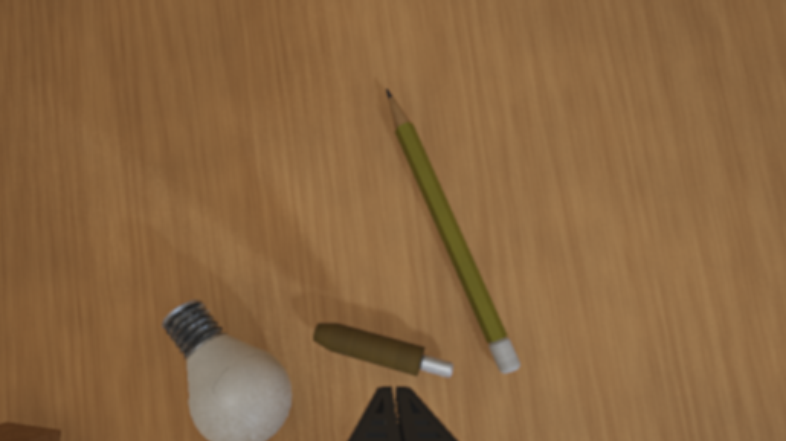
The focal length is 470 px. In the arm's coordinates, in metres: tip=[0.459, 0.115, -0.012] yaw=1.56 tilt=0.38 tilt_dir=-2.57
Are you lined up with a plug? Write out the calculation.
Plug: at (379, 350)
Spot straight below the gripper: (403, 380)
Offset right in the picture ≈ -0.007 m
Offset up in the picture ≈ 0.011 m
Picture right, in the arm's axes = (cos(yaw), sin(yaw)) = (cos(1.56), sin(1.56)) = (0.011, 1.000)
Picture up, in the arm's axes = (-sin(yaw), cos(yaw)) = (-1.000, 0.011)
Move = offset right · picture right + offset up · picture up = -0.007 · (0.011, 1.000) + 0.011 · (-1.000, 0.011) = (-0.011, -0.007) m
Target = tip + move = (0.459, 0.115) + (-0.011, -0.007) = (0.448, 0.108) m
Distance to move = √((-0.011)² + (-0.007)²) = 0.013 m
Lined up (within 0.02 m)? 0.013 < 0.02, so yes
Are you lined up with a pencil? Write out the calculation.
Pencil: at (454, 241)
Spot straight below the gripper: (403, 380)
Offset right in the picture ≈ 0.018 m
Offset up in the picture ≈ 0.048 m
Picture right, in the arm's axes = (cos(yaw), sin(yaw)) = (cos(1.56), sin(1.56)) = (0.011, 1.000)
Picture up, in the arm's axes = (-sin(yaw), cos(yaw)) = (-1.000, 0.011)
Move = offset right · picture right + offset up · picture up = 0.018 · (0.011, 1.000) + 0.048 · (-1.000, 0.011) = (-0.048, 0.019) m
Target = tip + move = (0.459, 0.115) + (-0.048, 0.019) = (0.411, 0.134) m
Distance to move = √((-0.048)² + 0.019²) = 0.052 m
Lined up (within 0.02 m)? 0.052 ≥ 0.02, so no
